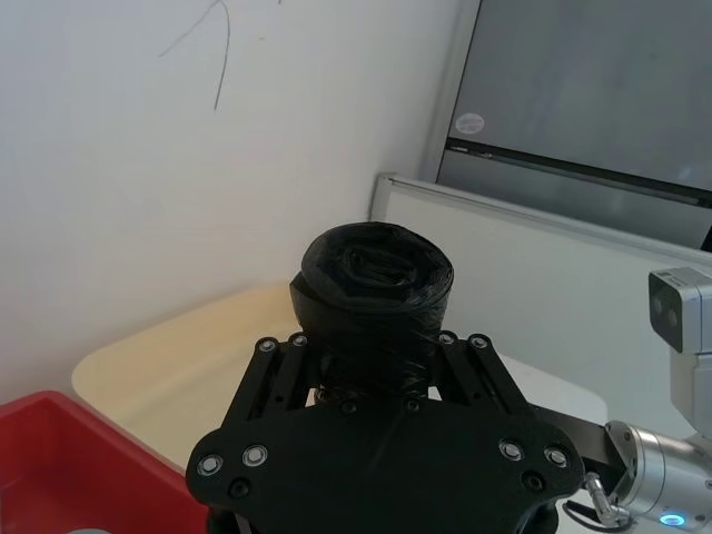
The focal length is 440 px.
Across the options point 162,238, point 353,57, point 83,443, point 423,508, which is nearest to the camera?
point 423,508

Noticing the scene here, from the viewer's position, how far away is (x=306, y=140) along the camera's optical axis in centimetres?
60.8

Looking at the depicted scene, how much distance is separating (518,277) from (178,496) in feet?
2.239

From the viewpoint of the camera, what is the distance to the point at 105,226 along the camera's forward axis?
416mm

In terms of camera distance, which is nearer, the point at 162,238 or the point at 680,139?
the point at 162,238

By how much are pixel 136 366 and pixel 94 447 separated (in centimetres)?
12.4

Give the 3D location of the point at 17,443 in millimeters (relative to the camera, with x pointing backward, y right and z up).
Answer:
(-349, -272, -141)

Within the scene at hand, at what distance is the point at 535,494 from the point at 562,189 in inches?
41.54

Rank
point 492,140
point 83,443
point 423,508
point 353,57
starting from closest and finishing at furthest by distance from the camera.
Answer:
1. point 423,508
2. point 83,443
3. point 353,57
4. point 492,140

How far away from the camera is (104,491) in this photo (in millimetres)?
345

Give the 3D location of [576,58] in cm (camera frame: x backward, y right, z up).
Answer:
(-94.6, 48.5, 45.9)

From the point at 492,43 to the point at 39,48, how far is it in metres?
0.938

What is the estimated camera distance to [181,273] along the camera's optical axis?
0.525 meters

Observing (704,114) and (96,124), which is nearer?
(96,124)

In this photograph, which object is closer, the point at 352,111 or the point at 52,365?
the point at 52,365

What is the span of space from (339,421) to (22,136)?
34.9 centimetres

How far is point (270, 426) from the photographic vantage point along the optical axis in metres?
0.117

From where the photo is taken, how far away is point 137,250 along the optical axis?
18.09 inches

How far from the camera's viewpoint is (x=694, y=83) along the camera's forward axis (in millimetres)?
892

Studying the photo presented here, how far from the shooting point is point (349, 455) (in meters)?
0.109

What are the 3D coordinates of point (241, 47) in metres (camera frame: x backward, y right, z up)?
(-0.449, -0.116, 0.228)

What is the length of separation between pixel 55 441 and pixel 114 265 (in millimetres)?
167

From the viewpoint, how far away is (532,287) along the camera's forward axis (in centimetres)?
81.4
